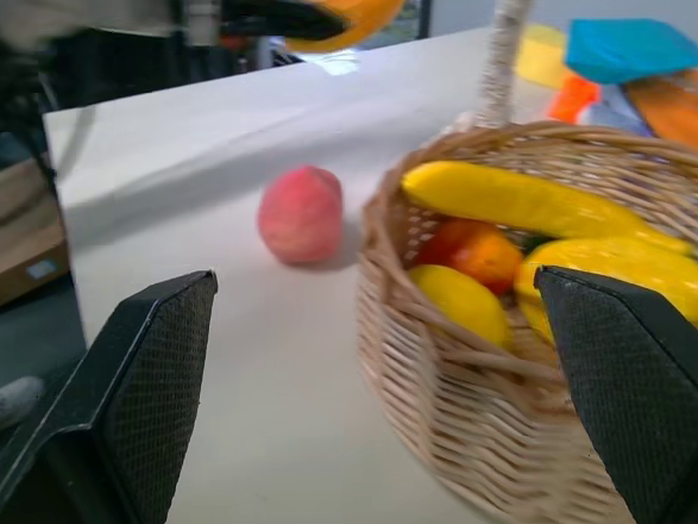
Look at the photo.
| range to point (611, 385) | 3.0 in |
| 3D dist point (670, 465) to point (588, 244) | 9.1 in |
| farther-by point (588, 244) vs point (181, 391) | 7.7 in |
| point-to-point distance point (611, 385)–point (189, 378) | 2.8 in |
| est. distance point (601, 413) to point (181, 391) | 2.8 in |
| point (189, 378) z-depth | 3.2 in |
| point (670, 465) range from camera | 2.6 in |
| estimated depth of point (601, 413) | 3.2 in |
